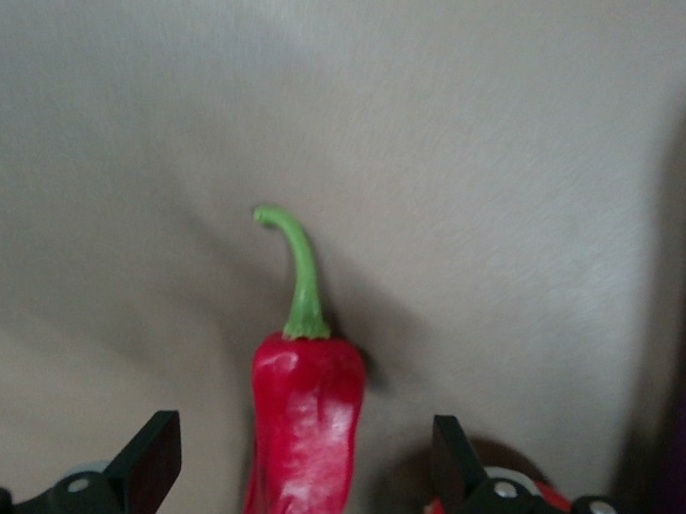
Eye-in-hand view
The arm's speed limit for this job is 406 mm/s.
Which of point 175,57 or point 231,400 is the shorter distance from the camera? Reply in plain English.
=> Point 175,57, it seems.
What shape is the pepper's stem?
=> The stem is curved like a hook at its tip.
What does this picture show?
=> A red chili pepper with a green stem lies on a plain light surface, with two dark gripper fingers at the bottom of the view.
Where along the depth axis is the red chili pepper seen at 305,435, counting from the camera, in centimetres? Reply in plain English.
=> It's about 14.5cm away.
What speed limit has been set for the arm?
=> The arm's speed limit is 406 mm/s.
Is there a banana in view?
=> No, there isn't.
